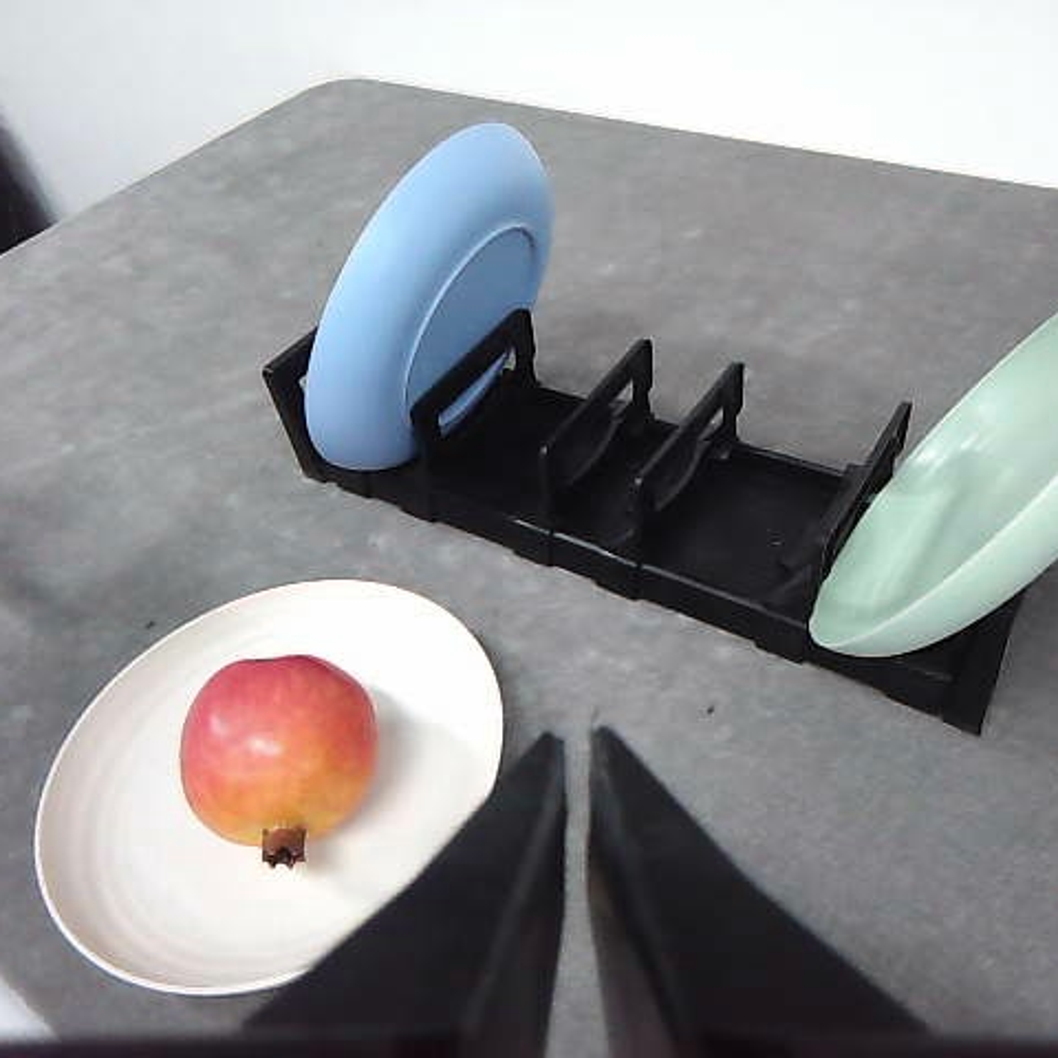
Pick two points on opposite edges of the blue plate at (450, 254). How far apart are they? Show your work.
Actual span ≈ 18.3 cm
Edges: (311, 438), (535, 155)
Apparent span = √((535 - 311)² + (438 - 155)²) = 361 px
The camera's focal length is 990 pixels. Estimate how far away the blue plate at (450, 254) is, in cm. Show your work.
Distance = focal length × actual span / apparent span = 990 × 18.3 / 361 = 50.2 cm
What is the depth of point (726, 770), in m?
0.429
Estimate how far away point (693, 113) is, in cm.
87.1
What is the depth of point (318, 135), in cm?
97.6
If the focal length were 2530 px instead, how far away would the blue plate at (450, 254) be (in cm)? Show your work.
Distance = focal length × actual span / apparent span = 2530 × 18.3 / 361 = 128.3 cm
